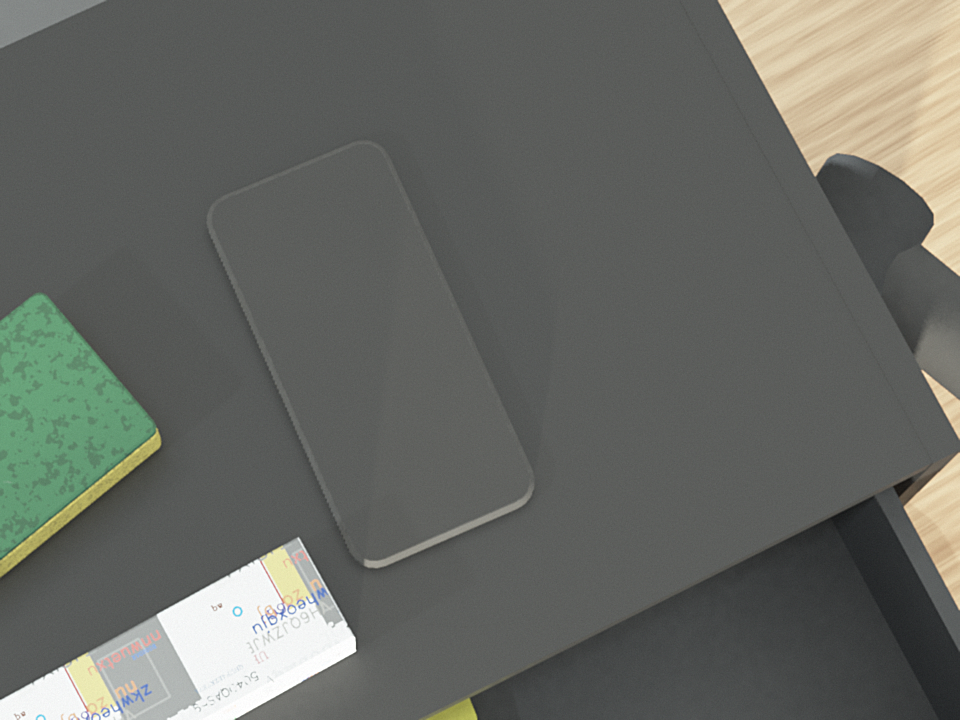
* **pixel (x=726, y=33) depth from viewpoint:** 110.7 centimeters
* **lens-to-phone near (x=370, y=353) distance:** 106.3 centimeters
* **pixel (x=531, y=443) z distance from camera:** 106.6 centimeters
* **pixel (x=457, y=621) camera range:** 104.9 centimeters
* **pixel (x=140, y=89) distance to camera:** 109.3 centimeters
* **estimated depth of pixel (x=202, y=374):** 106.7 centimeters
* **pixel (x=183, y=381) distance from lens:** 106.7 centimeters
